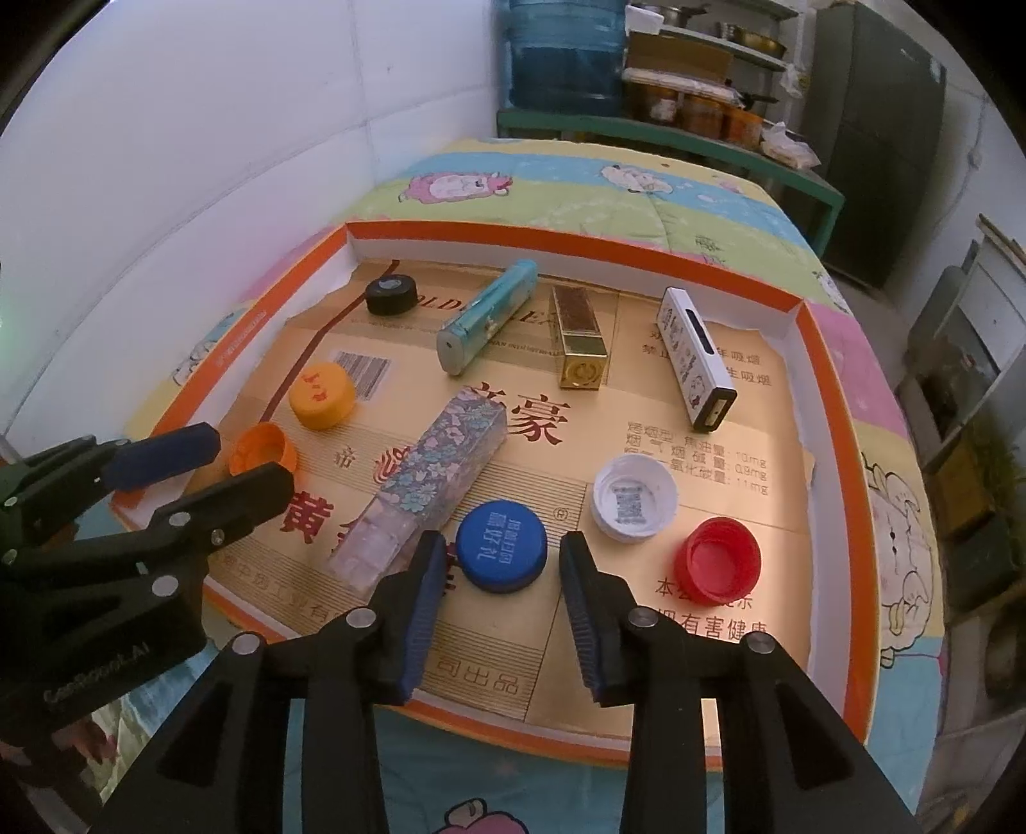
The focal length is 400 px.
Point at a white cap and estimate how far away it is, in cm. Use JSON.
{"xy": [635, 491], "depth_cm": 13.2}
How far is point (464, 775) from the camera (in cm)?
8.8
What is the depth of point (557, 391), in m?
0.166
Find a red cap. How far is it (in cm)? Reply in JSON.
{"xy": [717, 566], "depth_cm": 12.0}
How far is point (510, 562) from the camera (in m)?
0.117
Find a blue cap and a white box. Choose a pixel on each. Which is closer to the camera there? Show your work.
Blue cap: at (500, 539), depth: about 12.0 cm
White box: at (699, 369), depth: about 14.8 cm
Compare the depths: 12.0 < 14.8
Closer to the camera: blue cap
